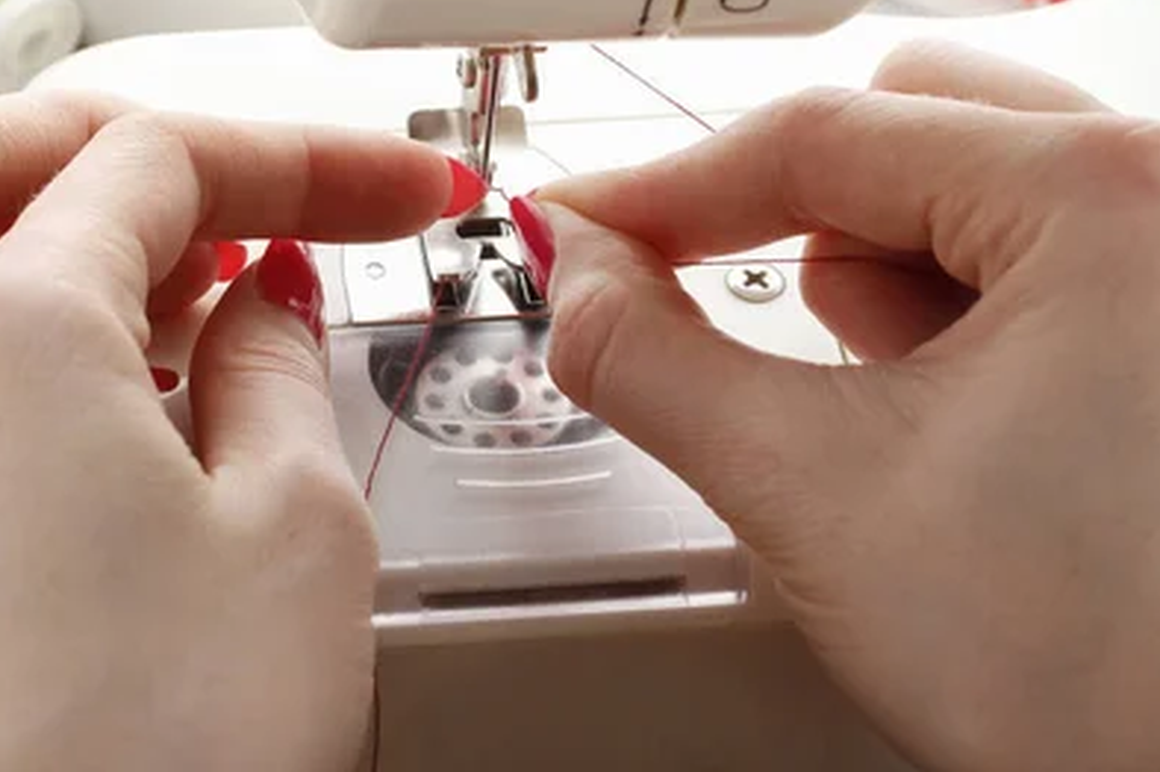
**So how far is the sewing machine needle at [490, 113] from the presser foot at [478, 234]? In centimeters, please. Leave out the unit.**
1.9

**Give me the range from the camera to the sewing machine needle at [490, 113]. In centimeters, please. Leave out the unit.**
40.5

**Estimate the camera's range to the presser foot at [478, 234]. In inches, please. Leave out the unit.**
16.3

